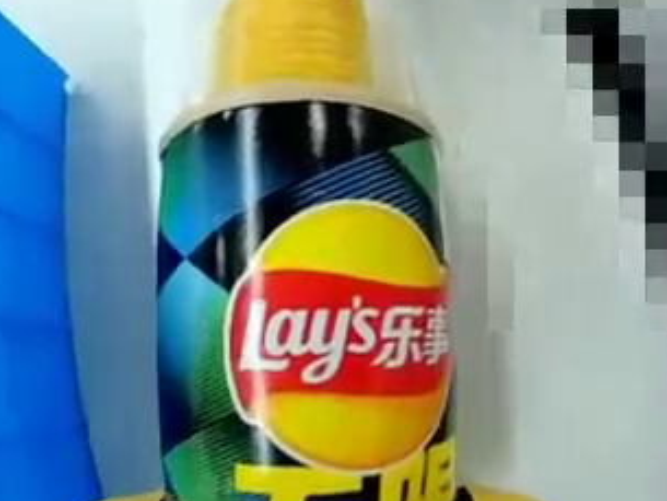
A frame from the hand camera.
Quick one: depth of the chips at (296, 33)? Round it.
9cm.
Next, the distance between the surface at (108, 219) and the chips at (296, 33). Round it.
10cm.
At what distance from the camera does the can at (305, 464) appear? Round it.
7cm.
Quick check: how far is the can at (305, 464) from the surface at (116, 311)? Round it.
11cm.
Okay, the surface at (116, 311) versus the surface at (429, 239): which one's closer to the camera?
The surface at (429, 239).
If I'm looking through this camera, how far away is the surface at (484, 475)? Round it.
12cm.
